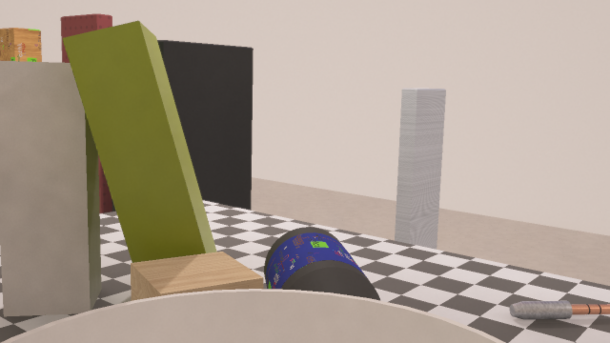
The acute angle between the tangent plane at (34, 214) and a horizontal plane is 90°.
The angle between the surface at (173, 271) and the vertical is 90°.
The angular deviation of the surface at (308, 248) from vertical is 76°.
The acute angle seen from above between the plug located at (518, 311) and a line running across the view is 6°.
